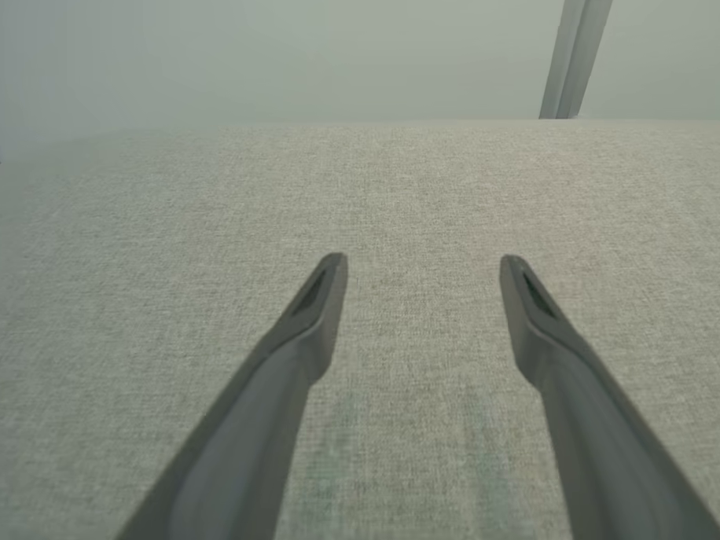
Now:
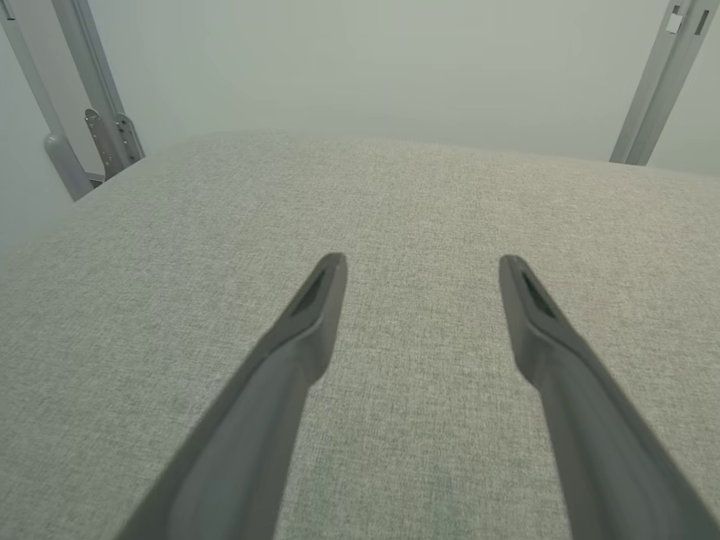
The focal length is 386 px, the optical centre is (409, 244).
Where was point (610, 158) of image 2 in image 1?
[539, 114]
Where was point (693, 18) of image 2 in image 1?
out of view
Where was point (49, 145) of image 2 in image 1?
out of view
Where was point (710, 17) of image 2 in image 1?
out of view
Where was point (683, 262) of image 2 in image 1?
[624, 242]
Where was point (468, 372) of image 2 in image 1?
[330, 486]
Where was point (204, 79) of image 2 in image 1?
[59, 79]
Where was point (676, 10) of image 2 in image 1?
out of view
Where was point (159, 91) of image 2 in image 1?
[9, 101]
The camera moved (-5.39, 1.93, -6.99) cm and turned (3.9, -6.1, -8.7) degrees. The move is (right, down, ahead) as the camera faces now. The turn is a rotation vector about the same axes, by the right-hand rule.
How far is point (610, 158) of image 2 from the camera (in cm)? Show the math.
In image 1: (539, 114)
Lens distortion: small
Corrected for the turn = (539, 114) rotated by (-3.9, 6.1, 8.7) degrees = (601, 162)
Disparity in x = 601 - 610 = -9 px, too small to triangulate
Depth ≈ 71.0 cm
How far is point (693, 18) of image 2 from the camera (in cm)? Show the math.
In image 1: out of view, so can't triangulate
Depth ≈ 56.5 cm
